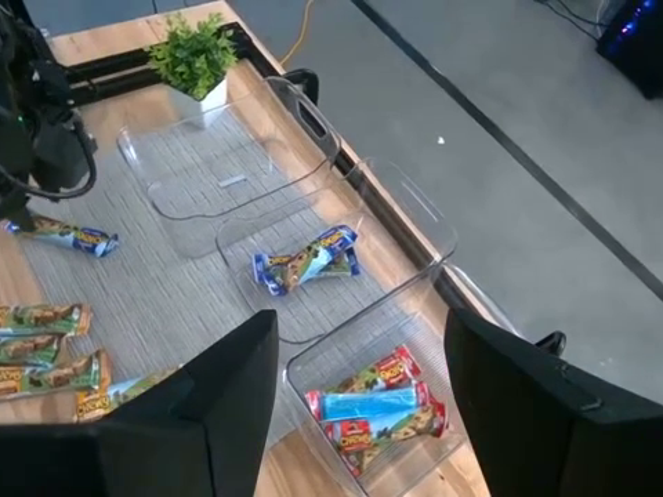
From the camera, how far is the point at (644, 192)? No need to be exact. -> 7 feet
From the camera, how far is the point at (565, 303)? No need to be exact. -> 6 feet
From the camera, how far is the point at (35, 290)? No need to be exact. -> 2 feet
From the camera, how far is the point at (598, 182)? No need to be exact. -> 7 feet
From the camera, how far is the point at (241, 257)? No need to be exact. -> 2 feet
